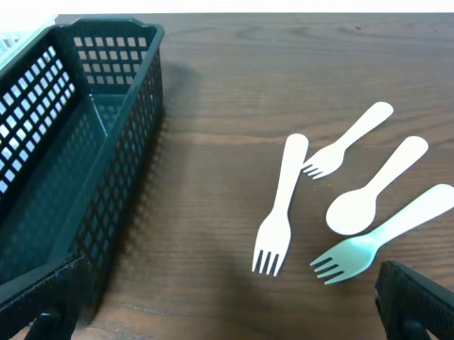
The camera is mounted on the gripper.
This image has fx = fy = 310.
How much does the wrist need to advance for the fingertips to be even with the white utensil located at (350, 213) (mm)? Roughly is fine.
146 mm

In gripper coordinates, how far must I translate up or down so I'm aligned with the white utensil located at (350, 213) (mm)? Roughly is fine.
Down: 69 mm

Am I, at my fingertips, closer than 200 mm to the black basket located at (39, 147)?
Nope

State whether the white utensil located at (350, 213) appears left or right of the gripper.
Right

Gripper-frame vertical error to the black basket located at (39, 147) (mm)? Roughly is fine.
Down: 33 mm

